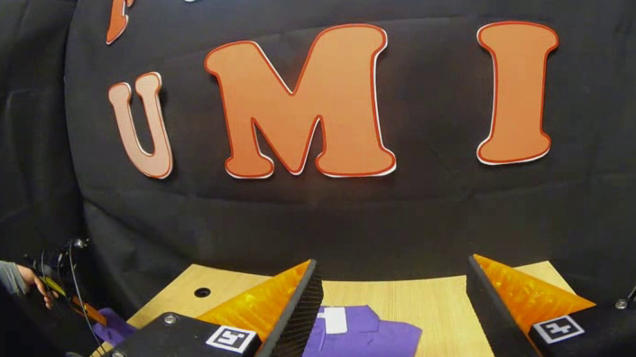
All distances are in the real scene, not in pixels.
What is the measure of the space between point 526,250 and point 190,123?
2.849ft

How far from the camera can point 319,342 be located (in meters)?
0.54

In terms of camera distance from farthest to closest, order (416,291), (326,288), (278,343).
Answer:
1. (326,288)
2. (416,291)
3. (278,343)

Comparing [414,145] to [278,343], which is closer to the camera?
[278,343]

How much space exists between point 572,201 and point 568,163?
0.394 ft

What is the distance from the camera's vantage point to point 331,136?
1.675 feet

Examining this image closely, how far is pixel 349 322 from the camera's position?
582mm

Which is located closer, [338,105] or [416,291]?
[338,105]

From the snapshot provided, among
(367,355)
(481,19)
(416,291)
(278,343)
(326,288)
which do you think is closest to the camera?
(278,343)

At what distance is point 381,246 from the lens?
0.64m

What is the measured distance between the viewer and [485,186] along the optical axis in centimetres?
49.6

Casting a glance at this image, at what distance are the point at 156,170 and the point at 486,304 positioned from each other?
2.585 feet

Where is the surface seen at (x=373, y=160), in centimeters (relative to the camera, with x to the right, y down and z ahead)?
(10.1, -3.6, 51.5)

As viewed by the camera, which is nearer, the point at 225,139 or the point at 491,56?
the point at 491,56

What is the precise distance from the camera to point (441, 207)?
1.785 feet

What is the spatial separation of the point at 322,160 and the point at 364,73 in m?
0.20

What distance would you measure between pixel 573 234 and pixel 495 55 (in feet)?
1.81

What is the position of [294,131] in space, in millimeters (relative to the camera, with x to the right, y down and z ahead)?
(-45, -97, 523)

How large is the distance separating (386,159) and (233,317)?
0.45 meters

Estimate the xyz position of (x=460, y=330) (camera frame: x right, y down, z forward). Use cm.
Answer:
(27.2, 38.2, 48.1)

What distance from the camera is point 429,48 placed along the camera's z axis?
1.306ft

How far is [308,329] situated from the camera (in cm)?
11.8

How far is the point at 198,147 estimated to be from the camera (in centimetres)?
61.6
